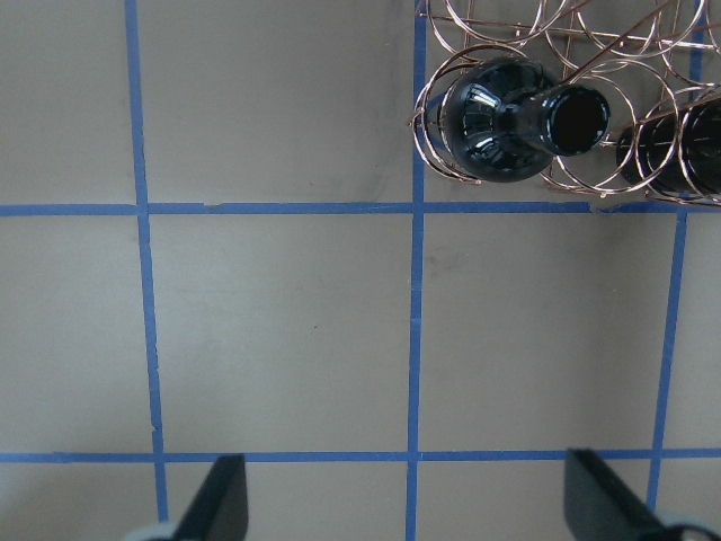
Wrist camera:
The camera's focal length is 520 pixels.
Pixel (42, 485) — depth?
~0.506 m
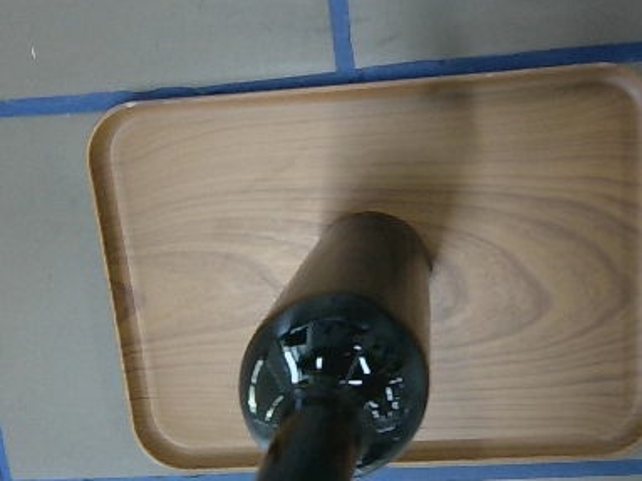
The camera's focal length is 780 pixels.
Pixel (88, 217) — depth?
~0.472 m
